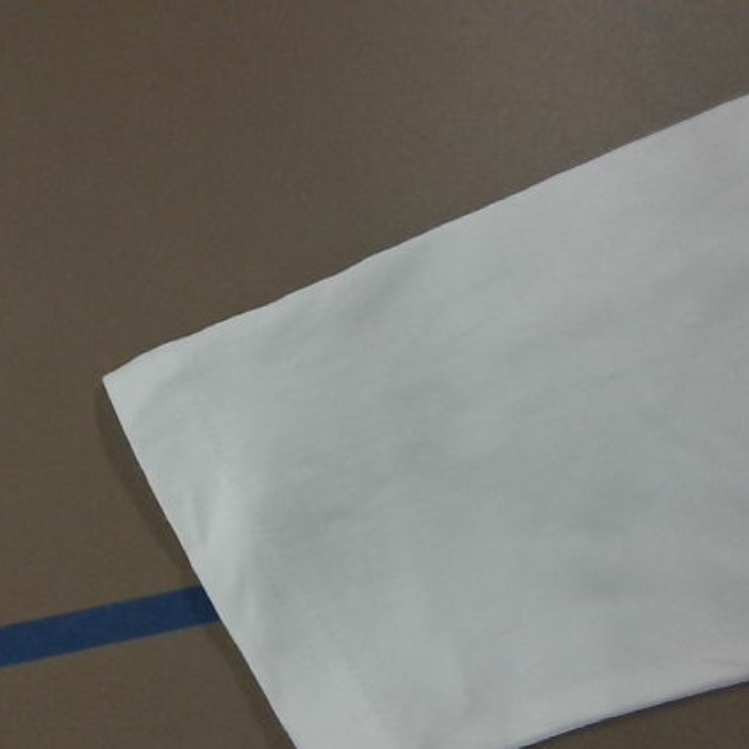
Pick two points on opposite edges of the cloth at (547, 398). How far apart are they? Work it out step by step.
Real size ≈ 14.0 cm
Opposite edges: (469, 215), (675, 696)
Size in the image = √((675 - 469)² + (696 - 215)²) = 523 px
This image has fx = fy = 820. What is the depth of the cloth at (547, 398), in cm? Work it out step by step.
Distance from the camera = focal length · real size / size in the image = 820 · 14.0 / 523 = 22.0 cm
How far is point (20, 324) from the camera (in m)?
0.228
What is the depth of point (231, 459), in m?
0.219
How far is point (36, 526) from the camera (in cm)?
21.6
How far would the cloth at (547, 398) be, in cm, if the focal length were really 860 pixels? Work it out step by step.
Distance from the camera = focal length · real size / size in the image = 860 · 14.0 / 523 = 23.0 cm
